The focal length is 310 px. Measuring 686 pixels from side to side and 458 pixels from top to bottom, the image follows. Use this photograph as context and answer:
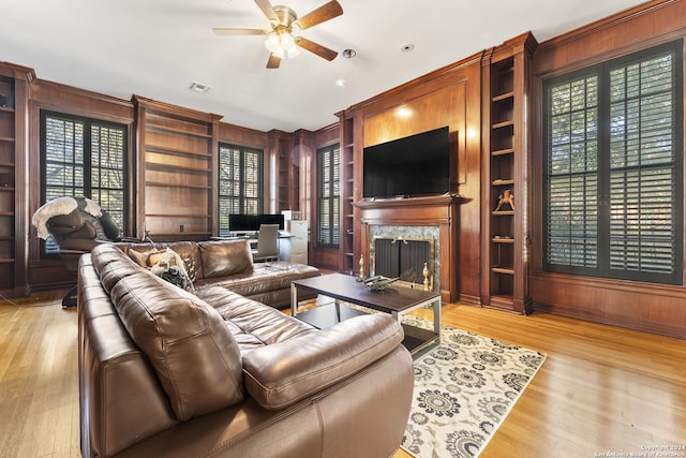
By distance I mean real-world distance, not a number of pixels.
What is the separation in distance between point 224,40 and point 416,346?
3.51 meters

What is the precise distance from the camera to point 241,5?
8.95ft

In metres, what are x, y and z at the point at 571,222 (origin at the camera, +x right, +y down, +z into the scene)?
(2.42, -0.07, 3.23)

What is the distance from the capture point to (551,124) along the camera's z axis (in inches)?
131

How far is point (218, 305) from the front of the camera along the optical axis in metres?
2.29

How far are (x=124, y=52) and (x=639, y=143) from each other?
212 inches

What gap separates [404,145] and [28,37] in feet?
14.3

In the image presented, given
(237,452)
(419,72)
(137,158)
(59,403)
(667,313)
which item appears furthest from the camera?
(137,158)

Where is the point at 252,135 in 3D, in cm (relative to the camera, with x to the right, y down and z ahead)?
(-193, -198, 650)

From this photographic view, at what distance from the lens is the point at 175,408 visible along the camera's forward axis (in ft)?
2.44

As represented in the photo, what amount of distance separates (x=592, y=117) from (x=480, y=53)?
1366 mm

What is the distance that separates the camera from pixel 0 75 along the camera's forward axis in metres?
3.86

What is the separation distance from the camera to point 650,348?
2.45 metres

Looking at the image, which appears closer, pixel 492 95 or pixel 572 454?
pixel 572 454

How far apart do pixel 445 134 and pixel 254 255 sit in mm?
3354

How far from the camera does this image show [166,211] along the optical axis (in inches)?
212

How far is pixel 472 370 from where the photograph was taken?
6.90 feet

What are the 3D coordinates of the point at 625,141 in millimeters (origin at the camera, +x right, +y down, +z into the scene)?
(2679, -834, 2902)

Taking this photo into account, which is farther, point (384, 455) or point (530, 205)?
point (530, 205)

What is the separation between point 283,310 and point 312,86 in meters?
3.10

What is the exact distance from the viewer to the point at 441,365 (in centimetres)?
219

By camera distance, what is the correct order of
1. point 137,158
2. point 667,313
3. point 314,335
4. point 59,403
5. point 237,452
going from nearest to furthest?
point 237,452 < point 314,335 < point 59,403 < point 667,313 < point 137,158

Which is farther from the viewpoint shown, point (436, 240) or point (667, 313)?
point (436, 240)
